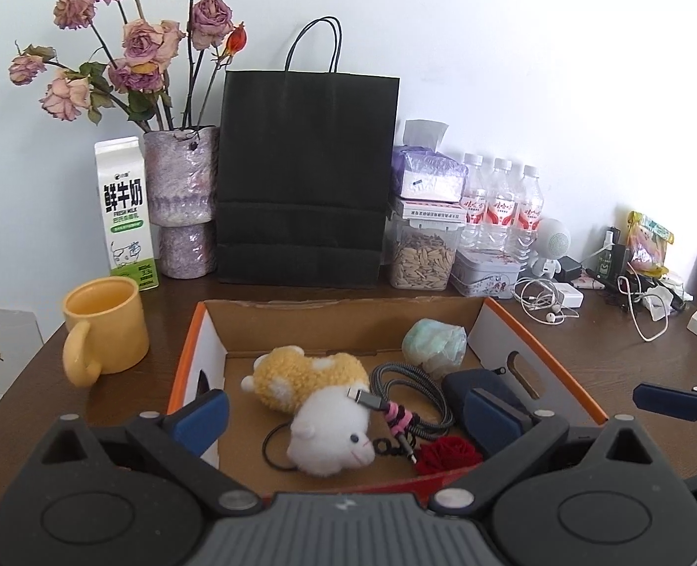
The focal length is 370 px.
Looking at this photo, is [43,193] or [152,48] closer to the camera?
[152,48]

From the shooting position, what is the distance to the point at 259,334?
1.249ft

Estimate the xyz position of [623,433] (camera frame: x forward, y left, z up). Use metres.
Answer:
(0.071, -0.072, -0.038)

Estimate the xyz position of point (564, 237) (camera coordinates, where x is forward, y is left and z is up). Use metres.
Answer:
(0.631, -0.421, 0.094)

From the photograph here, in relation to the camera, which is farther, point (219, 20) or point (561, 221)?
point (561, 221)

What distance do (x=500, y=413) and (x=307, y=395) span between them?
0.20 meters

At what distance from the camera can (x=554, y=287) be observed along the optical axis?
593mm

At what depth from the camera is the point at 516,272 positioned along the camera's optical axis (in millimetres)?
579

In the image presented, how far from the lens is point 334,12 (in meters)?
0.50

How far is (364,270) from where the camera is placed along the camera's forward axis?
22.41 inches

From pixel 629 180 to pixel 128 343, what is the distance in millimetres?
988

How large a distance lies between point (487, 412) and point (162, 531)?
105 millimetres

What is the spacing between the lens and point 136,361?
1.159ft

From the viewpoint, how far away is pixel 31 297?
0.65 metres

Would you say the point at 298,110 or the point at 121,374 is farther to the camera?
the point at 298,110

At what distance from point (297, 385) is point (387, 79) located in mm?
411

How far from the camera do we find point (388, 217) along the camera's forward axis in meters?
0.55

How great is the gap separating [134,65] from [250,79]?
17.4cm

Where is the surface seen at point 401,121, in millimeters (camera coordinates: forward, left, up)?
(587, -91, 278)

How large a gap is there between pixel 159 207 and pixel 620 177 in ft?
3.01

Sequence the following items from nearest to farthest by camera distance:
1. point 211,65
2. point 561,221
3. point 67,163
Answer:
point 211,65 < point 67,163 < point 561,221

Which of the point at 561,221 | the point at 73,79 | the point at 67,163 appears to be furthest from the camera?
the point at 561,221

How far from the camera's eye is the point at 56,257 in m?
0.62
